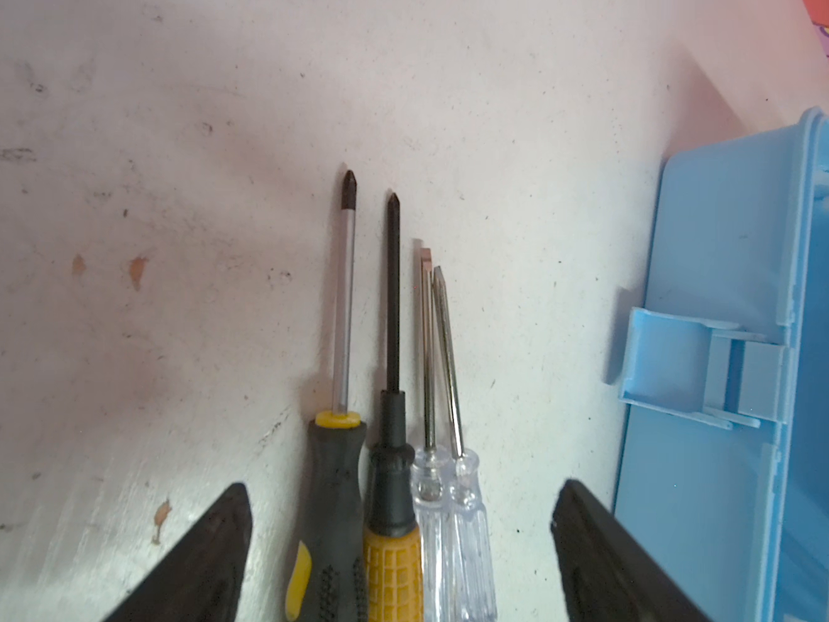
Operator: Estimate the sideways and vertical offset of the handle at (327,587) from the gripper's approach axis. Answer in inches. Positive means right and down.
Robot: [-0.8, 1.7]
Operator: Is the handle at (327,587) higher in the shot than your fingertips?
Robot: no
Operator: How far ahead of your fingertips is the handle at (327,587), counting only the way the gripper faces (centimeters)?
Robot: 0.9
